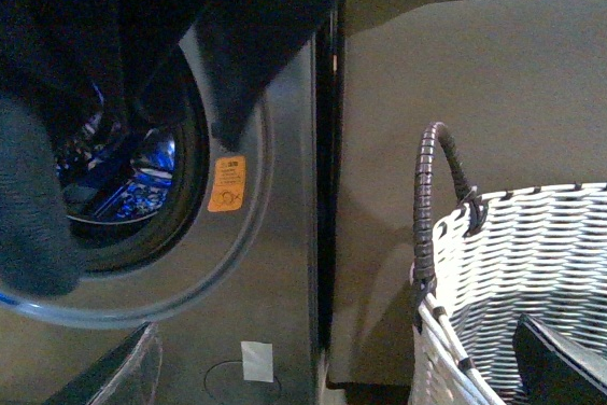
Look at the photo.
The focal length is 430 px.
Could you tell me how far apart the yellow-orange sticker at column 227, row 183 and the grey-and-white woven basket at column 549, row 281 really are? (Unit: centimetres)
36.0 cm.
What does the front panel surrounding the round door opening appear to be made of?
Grey metal or metal-look plastic
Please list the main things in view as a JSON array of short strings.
["front-loading washing machine", "woven basket with a handle", "stickers", "grey panel", "blurred dark gripper parts"]
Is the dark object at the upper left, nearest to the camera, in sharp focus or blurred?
Blurred
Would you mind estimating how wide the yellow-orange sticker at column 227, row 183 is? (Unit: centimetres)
3.4 cm.
